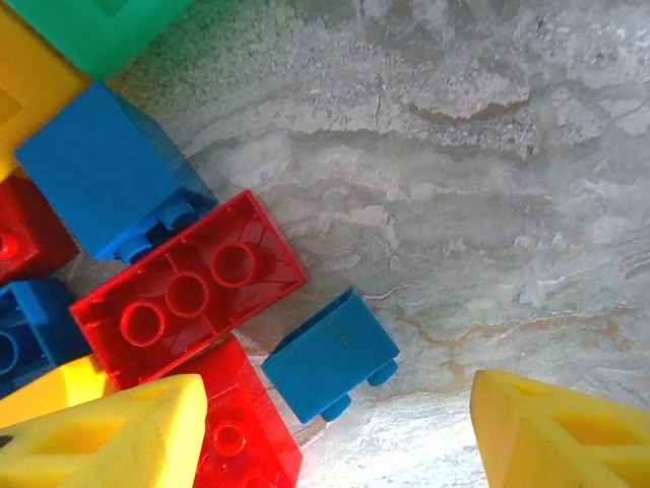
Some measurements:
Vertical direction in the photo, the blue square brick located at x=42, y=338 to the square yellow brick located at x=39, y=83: up.
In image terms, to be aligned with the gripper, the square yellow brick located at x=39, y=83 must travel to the right.
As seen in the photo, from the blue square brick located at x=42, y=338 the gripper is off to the right.
